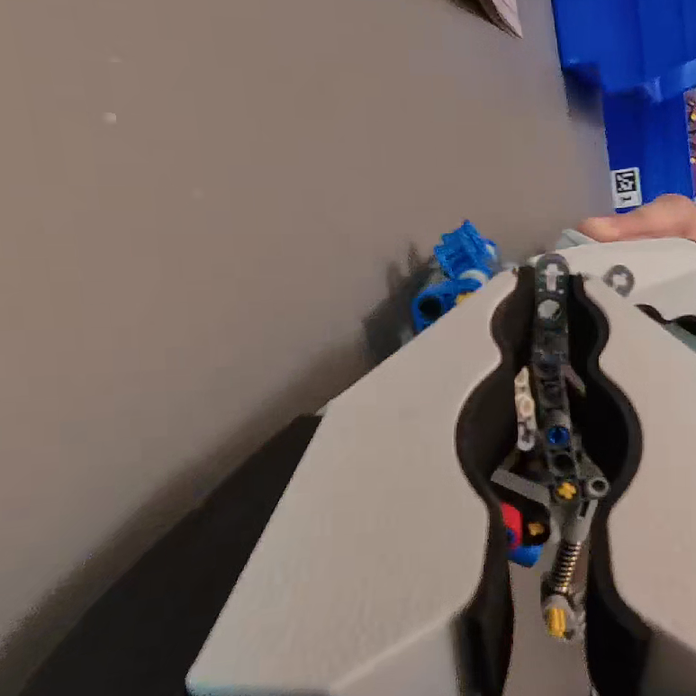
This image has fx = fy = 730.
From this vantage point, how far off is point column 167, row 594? about 8.1 centimeters
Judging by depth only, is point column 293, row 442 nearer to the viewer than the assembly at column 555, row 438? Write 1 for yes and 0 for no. 1
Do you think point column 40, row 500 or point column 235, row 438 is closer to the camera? point column 40, row 500
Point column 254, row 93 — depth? about 14.0 centimeters
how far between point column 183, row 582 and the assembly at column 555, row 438 about 9.5 centimeters
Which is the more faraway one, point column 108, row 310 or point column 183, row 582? point column 108, row 310
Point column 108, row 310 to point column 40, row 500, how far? about 2.5 centimeters
